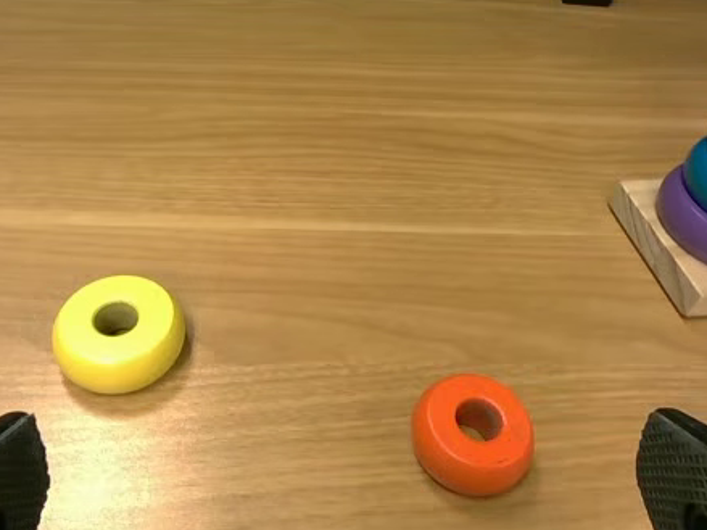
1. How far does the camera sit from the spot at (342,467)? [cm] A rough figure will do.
Approximately 23 cm
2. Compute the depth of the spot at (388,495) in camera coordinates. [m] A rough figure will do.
Approximately 0.22 m
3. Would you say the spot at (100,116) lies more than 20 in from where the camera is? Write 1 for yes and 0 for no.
0
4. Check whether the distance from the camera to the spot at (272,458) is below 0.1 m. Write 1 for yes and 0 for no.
0
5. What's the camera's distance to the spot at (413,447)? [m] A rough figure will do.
Approximately 0.23 m
